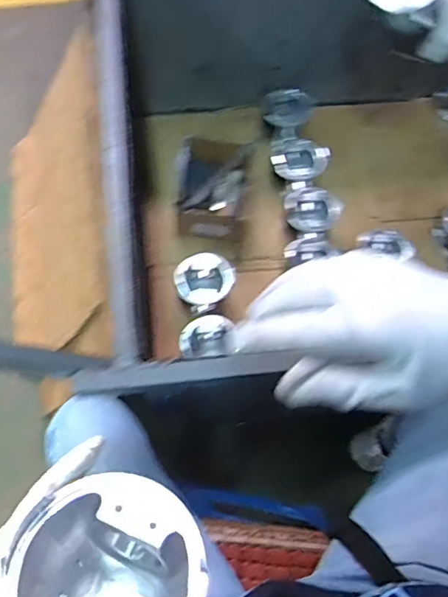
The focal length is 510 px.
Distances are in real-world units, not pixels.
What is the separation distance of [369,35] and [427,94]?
24.7 centimetres

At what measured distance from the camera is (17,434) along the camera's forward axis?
1152 millimetres

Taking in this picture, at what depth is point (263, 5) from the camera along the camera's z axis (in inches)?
39.27

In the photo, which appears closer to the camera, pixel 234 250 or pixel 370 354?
pixel 370 354

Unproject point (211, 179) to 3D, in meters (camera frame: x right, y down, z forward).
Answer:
(-0.028, -0.262, 1.110)

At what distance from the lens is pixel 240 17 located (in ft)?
3.389

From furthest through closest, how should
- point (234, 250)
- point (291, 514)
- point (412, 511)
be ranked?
point (234, 250), point (291, 514), point (412, 511)

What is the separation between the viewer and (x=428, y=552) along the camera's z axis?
581 mm

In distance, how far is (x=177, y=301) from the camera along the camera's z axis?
38.49 inches

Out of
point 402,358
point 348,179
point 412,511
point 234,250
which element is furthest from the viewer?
point 348,179

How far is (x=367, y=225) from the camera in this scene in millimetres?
1195

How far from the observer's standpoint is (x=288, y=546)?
0.662 meters

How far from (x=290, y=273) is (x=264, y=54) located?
917 millimetres

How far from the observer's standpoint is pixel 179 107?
1215 millimetres

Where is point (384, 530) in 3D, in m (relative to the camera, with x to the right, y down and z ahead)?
(0.184, 0.267, 0.607)

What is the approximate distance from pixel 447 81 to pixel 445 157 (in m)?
0.164

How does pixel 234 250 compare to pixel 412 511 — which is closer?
pixel 412 511

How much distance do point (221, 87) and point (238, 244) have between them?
1.312ft

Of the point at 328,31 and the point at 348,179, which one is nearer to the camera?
the point at 328,31

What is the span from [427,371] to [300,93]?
3.135ft

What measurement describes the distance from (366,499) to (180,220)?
61.0 centimetres

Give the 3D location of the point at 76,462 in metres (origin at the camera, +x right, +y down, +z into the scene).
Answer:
(-0.084, 0.092, 0.289)

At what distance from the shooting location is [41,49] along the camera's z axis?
132.7cm
